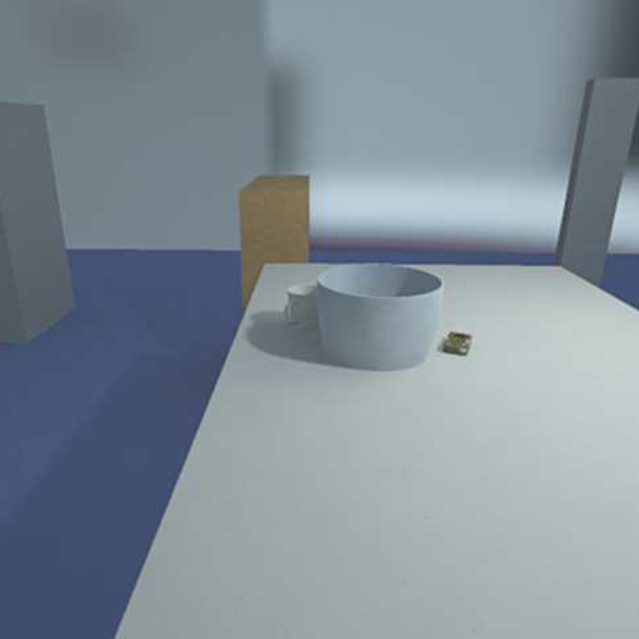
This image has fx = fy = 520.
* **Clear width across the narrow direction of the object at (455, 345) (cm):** 3
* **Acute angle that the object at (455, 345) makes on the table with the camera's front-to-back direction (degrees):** 22
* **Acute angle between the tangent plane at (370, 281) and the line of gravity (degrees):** 3
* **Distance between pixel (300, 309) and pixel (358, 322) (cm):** 23
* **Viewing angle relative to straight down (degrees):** 70
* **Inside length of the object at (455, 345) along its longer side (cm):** 7
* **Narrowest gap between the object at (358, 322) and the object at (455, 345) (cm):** 3
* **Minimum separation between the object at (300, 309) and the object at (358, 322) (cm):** 3
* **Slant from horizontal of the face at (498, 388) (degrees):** 0
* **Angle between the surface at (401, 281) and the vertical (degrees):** 2
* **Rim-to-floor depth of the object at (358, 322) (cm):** 15
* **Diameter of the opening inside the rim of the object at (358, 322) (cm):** 24
